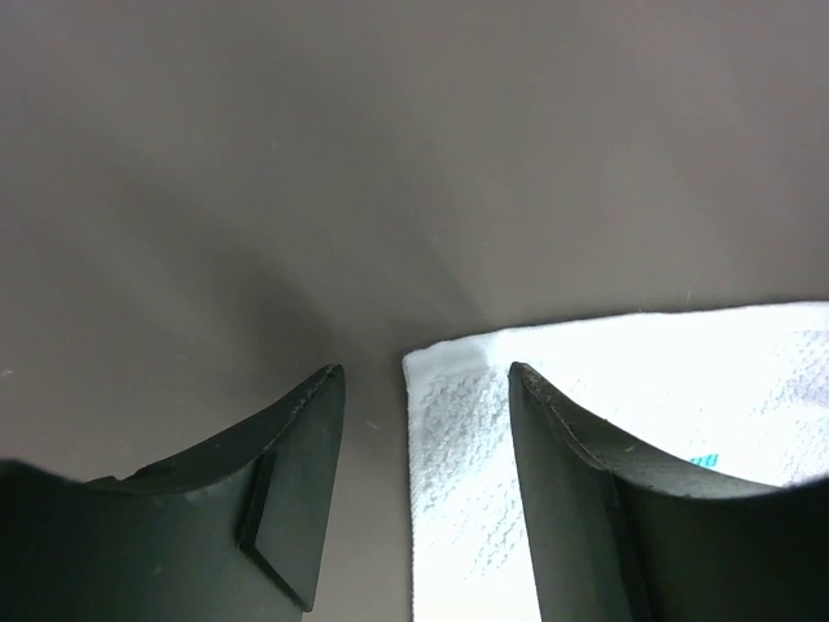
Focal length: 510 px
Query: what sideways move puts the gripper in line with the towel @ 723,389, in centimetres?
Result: right by 11.1 centimetres
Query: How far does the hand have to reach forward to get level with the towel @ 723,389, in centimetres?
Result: ~1.7 centimetres
